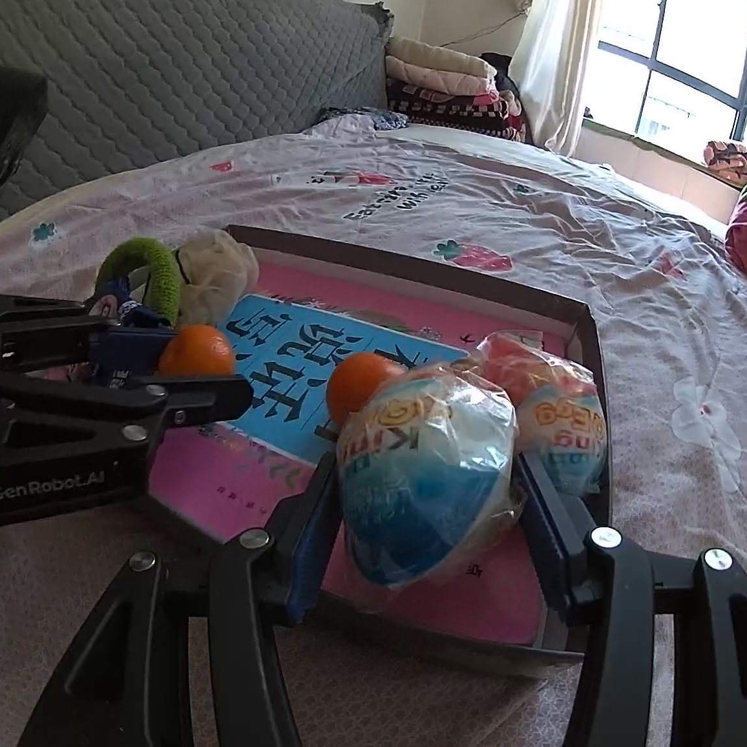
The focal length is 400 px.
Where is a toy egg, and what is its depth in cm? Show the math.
Pixel: (426, 453)
Endpoints: (340, 484), (510, 465)
Size in the image = √((510 − 340)² + (484 − 465)²) = 171 px
Physical size ≈ 4.3 cm
Distance from the camera = focal length × physical size ÷ size in the image = 400 × 4.3 ÷ 171 = 10.1 cm
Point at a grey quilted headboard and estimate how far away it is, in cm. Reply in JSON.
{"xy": [293, 48], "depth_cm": 90.0}
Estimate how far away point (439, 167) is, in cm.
65.5
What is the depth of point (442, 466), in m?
0.090
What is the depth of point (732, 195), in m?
2.034
